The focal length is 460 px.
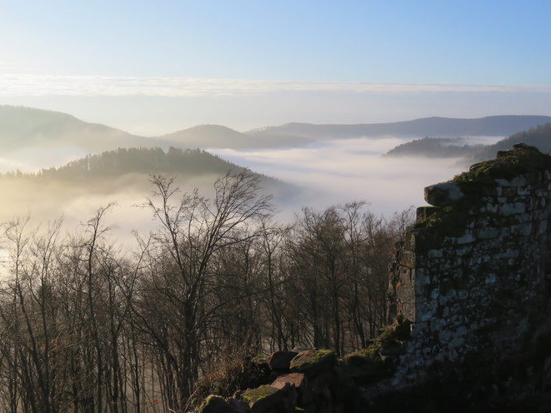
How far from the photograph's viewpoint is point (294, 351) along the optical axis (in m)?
6.50

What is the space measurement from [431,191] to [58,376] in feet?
66.0

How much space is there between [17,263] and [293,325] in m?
14.3

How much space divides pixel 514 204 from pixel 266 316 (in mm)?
21210

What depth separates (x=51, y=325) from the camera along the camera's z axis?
66.0ft

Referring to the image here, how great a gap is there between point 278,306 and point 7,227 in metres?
14.1

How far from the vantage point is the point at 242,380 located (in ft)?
20.1

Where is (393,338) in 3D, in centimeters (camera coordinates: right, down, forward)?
(180, 201, 713)

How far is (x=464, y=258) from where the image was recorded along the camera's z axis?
7.10 m

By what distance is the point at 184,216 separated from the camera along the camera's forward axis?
1723cm

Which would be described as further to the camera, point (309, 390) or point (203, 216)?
point (203, 216)

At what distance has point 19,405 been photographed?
98.8 feet

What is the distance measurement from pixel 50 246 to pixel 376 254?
18.9 m

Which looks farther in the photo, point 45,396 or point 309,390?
point 45,396

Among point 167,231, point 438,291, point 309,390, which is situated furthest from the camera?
point 167,231

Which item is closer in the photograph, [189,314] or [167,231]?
[189,314]

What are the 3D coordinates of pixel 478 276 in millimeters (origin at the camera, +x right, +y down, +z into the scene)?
(3119, 1068, 7194)

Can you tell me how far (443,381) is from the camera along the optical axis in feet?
23.2

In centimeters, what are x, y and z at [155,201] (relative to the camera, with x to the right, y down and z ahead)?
(-677, -25, 2586)

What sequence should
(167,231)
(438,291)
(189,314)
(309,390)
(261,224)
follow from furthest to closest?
(261,224)
(167,231)
(189,314)
(438,291)
(309,390)

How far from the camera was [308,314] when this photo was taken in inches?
1117

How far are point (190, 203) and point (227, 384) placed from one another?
12.4 metres

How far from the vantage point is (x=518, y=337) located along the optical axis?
7548mm
